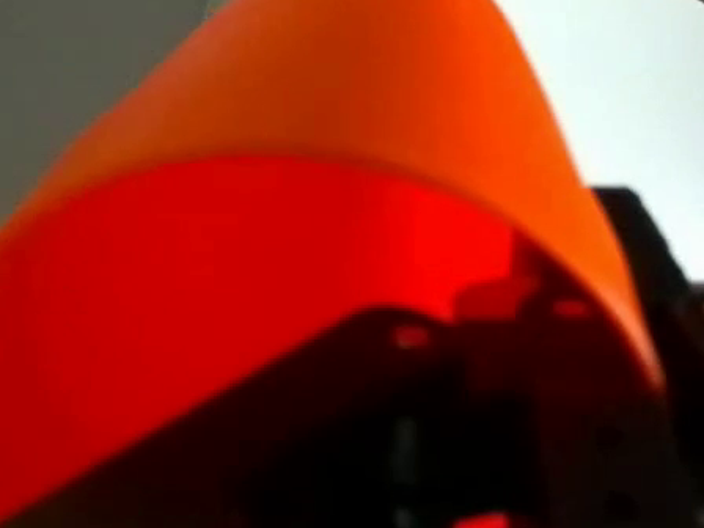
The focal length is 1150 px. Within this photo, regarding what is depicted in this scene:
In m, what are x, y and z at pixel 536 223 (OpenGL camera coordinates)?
(0.019, 0.004, -0.120)

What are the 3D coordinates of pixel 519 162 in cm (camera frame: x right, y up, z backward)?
(1.9, 1.1, -12.8)

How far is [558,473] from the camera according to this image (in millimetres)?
94

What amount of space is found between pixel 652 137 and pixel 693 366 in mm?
787

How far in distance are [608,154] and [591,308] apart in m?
0.745

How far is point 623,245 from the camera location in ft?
0.477

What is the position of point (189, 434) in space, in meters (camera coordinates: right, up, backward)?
(-0.015, -0.015, -0.106)

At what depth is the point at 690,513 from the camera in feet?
0.300

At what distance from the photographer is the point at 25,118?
92.3 centimetres

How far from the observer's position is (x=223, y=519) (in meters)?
0.096

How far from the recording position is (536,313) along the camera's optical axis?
0.422 ft

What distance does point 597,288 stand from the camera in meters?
0.118

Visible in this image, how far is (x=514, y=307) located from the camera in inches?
5.52

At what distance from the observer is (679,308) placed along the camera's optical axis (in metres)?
0.132
